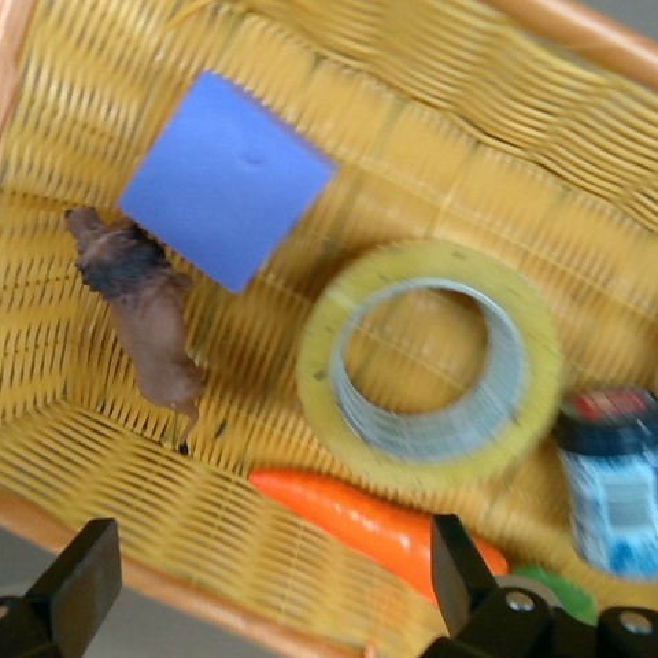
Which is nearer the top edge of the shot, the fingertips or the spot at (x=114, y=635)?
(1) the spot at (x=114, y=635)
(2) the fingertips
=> 2
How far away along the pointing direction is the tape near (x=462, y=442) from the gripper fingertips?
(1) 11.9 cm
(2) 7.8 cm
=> 2
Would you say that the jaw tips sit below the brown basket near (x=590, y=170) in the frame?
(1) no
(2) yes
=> 2
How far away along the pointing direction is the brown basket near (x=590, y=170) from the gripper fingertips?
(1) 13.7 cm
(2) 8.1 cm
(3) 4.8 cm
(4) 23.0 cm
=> 2
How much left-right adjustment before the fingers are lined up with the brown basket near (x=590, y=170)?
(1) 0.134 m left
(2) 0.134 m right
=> 2
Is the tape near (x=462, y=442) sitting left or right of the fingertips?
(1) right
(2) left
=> 1
